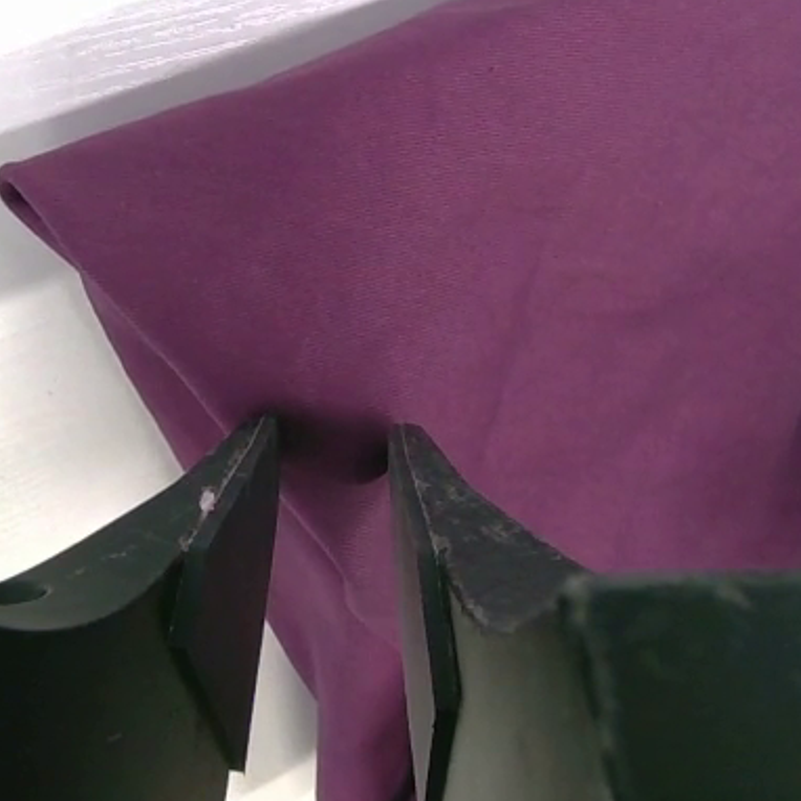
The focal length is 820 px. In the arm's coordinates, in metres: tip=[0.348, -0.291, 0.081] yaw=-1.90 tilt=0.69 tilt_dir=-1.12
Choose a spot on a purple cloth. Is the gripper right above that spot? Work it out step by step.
Purple cloth: pixel (653, 219)
Spot straight below the gripper: (286, 394)
Error right in the picture ≈ 0.108 m
Error up in the picture ≈ 0.018 m
Picture right, in the arm's axes = (cos(yaw), sin(yaw)) = (cos(-1.90), sin(-1.90)) = (-0.323, -0.946)
Picture up, in the arm's axes = (-sin(yaw), cos(yaw)) = (0.946, -0.323)
Move = error right * picture right + error up * picture up = 0.108 * (-0.323, -0.946) + 0.018 * (0.946, -0.323) = (-0.018, -0.108) m
Goal = tip + move = (0.348, -0.291) + (-0.018, -0.108) = (0.330, -0.399) m
Length of the move = sqrt((-0.018)^2 + (-0.108)^2) = 0.109 m
Lined up (within 0.02 m)? 0.109 >= 0.02, so no
